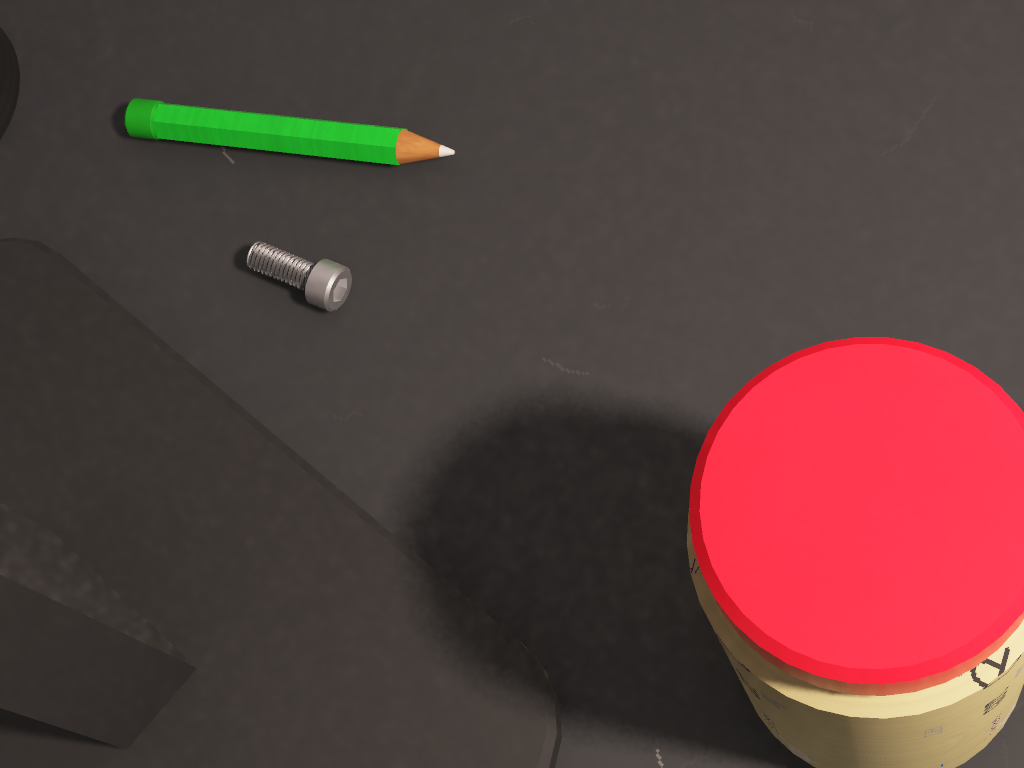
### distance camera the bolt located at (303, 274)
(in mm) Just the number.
437

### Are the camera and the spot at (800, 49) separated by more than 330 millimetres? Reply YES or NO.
YES

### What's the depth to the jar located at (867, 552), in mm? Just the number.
271

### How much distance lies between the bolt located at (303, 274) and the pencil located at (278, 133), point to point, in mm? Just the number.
42

